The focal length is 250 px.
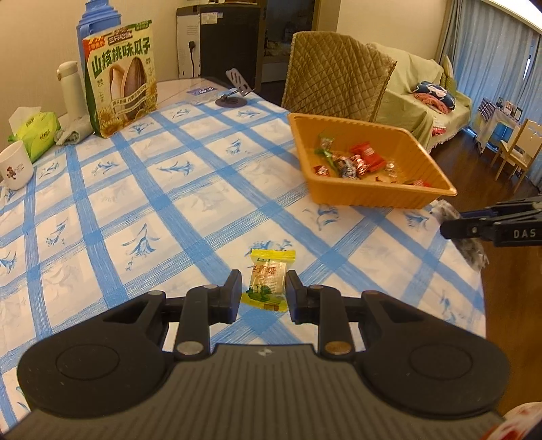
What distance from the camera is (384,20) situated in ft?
5.489

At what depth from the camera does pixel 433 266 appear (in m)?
0.301

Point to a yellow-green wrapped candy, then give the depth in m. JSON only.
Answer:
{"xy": [268, 278], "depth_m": 0.150}

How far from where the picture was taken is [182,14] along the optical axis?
2.791 ft

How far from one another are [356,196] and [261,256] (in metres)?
0.233

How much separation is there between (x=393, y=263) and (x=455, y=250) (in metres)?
0.141

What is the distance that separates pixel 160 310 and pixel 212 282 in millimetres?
191

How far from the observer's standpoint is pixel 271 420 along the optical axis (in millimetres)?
37

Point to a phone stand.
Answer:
(236, 91)

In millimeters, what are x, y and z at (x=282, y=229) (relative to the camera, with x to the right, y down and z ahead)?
(23, 20, 331)

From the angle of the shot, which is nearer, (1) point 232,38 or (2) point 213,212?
(2) point 213,212

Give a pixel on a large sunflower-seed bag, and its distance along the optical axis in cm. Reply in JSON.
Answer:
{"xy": [119, 76], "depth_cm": 43.0}

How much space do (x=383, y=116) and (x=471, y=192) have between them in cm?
120.2

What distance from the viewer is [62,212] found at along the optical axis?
318 mm

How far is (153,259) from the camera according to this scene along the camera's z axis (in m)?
0.282

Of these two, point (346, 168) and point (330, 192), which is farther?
point (346, 168)

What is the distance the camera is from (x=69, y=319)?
8.19 inches

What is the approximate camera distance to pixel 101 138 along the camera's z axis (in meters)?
0.480

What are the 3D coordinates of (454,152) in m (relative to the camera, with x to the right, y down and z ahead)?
(2.304, -0.742, 2.358)

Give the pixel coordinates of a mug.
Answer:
(15, 166)

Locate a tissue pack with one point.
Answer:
(34, 133)

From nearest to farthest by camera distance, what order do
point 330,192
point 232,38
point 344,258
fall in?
point 344,258 → point 330,192 → point 232,38

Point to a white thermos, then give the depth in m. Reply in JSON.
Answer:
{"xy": [70, 89], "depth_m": 0.492}
